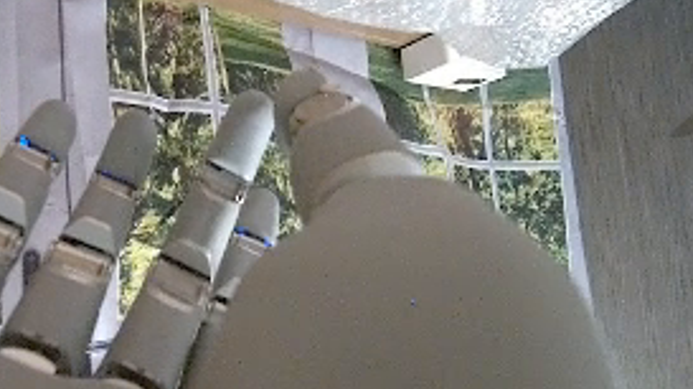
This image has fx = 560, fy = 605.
Estimate how far from the lens pixel <544, 118> is. Answer in centimeters. Just the number.

103.2

Pixel <442, 92> and pixel <199, 102>: which is further from the camera?

pixel <442, 92>

How far is pixel <90, 59> from where the picture was taken? Answer in centimeters. Just the number.

48.6

What's the depth to pixel <531, 75>? Answer in centimeters. Just the number.

103.0

the depth at pixel <585, 67>? Answer in centimeters. Just the number.

204.7

